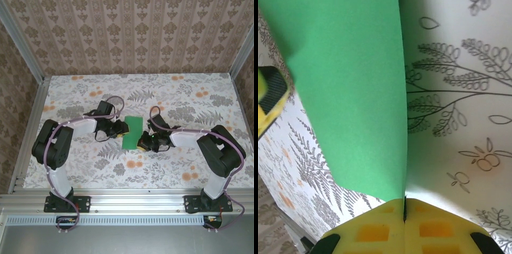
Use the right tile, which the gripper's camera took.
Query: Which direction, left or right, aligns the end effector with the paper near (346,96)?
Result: With the gripper as reference, the paper near (346,96) sits to the left.
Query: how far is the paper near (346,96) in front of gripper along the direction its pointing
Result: Depth-wise, along the approach, the paper near (346,96) lies in front of the fingers by 3.4 cm.
